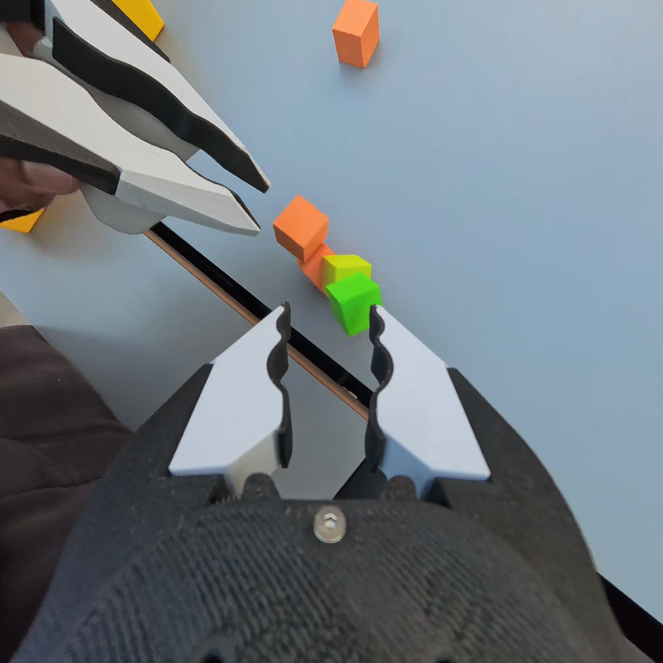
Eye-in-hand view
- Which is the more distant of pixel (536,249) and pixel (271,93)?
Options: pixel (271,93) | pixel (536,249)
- pixel (271,93)
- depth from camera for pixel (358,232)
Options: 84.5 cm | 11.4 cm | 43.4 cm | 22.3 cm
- 22.3 cm
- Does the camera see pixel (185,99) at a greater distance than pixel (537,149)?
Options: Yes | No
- No
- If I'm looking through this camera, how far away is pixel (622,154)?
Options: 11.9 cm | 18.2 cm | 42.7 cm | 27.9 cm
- 18.2 cm
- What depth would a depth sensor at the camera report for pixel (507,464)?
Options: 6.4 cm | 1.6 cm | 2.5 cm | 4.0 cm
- 6.4 cm
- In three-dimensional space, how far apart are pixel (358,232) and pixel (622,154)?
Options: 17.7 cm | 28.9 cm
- 17.7 cm
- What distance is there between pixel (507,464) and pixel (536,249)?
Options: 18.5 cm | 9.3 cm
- 18.5 cm
